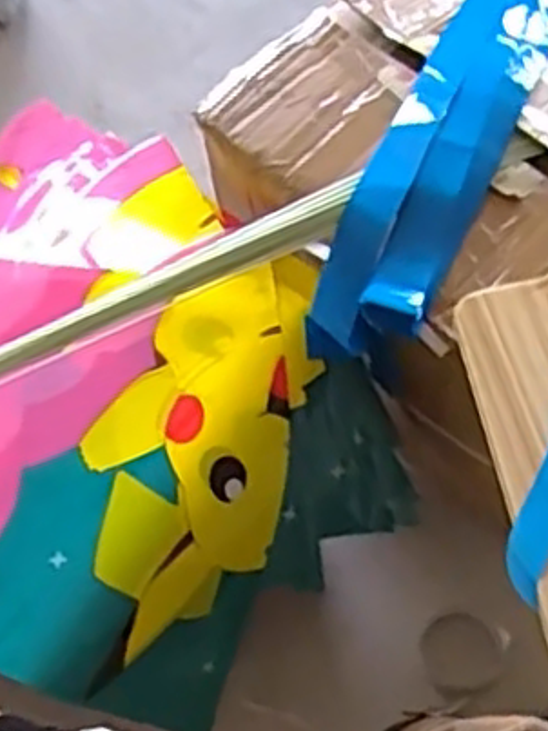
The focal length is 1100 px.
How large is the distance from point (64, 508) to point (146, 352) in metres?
0.156

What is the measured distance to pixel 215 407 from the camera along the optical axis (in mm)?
937

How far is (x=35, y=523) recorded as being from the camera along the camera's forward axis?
894 mm

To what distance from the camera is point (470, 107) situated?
970mm

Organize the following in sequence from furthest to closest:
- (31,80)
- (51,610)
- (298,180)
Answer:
1. (31,80)
2. (298,180)
3. (51,610)

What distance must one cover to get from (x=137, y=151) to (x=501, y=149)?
1.216ft

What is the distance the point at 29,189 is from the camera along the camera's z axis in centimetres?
108.1

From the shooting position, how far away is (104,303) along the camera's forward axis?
86.4cm

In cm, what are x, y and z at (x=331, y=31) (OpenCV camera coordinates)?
(5.4, -30.8, 102.8)

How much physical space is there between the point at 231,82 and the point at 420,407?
1.148 feet

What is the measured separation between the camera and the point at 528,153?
3.183ft

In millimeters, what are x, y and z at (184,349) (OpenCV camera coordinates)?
(-77, -14, 960)

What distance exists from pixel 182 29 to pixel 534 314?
106.3 centimetres

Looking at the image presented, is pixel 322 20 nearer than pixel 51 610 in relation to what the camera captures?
No

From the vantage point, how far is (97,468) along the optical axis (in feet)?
2.993

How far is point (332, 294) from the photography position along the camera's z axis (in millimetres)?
930

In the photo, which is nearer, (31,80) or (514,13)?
(514,13)

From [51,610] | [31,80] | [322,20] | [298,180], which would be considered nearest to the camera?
[51,610]

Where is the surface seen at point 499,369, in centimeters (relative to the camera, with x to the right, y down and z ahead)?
(13.3, 0.2, 64.4)

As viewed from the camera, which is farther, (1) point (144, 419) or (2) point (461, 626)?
(2) point (461, 626)

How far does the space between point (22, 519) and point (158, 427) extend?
13.0cm

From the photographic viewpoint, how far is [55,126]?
1.130m

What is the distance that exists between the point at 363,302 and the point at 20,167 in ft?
1.305
